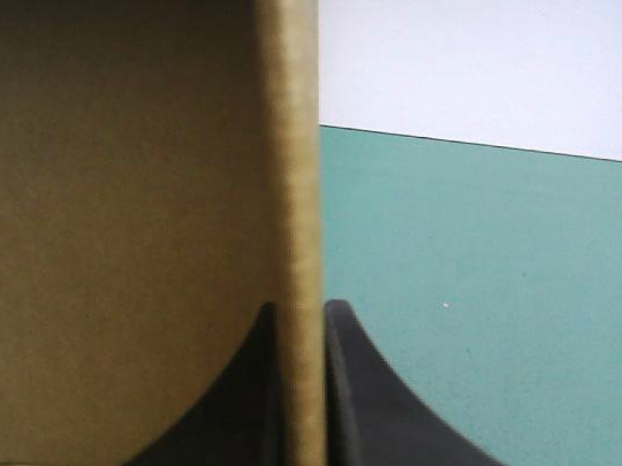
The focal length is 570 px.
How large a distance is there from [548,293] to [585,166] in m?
0.153

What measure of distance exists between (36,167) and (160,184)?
38 millimetres

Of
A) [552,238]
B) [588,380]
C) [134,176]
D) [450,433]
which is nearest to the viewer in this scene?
[450,433]

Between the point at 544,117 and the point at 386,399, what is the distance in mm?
563

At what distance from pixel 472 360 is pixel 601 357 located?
99 mm

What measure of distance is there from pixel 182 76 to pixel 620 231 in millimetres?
479

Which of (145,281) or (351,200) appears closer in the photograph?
(145,281)

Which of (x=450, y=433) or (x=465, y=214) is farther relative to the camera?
(x=465, y=214)

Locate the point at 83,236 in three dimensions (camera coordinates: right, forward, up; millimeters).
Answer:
(-69, 172, -1)

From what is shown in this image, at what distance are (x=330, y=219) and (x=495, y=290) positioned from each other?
0.507 feet

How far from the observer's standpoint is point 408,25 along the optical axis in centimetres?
56.0

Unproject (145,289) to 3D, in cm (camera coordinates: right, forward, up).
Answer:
(-5.0, 17.4, -1.7)

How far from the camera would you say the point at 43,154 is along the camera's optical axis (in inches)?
6.60

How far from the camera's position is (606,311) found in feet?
1.574

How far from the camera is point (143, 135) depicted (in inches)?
6.46

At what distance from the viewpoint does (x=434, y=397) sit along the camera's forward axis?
1.451ft

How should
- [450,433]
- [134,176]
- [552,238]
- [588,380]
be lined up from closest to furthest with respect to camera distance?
[450,433]
[134,176]
[588,380]
[552,238]

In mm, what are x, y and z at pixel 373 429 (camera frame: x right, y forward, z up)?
(8, 76, -25)

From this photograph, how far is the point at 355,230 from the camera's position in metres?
0.519

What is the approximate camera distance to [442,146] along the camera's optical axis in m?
0.573

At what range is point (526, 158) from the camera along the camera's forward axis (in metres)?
0.566

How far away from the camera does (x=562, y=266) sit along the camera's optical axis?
1.646ft

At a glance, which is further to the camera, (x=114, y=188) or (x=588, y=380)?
(x=588, y=380)
